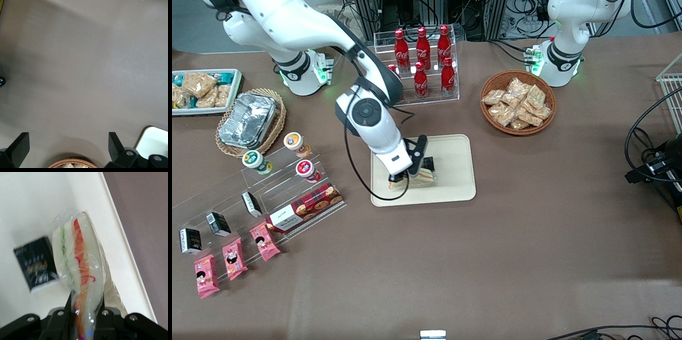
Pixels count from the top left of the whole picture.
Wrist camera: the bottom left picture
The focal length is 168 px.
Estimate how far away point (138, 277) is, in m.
0.280
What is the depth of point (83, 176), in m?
0.288
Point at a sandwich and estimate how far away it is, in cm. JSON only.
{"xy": [78, 254], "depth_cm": 13.8}
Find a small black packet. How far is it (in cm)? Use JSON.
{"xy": [36, 263], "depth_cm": 25.6}
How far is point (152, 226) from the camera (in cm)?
28.6
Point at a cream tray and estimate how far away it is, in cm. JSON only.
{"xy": [10, 202], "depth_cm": 28.8}
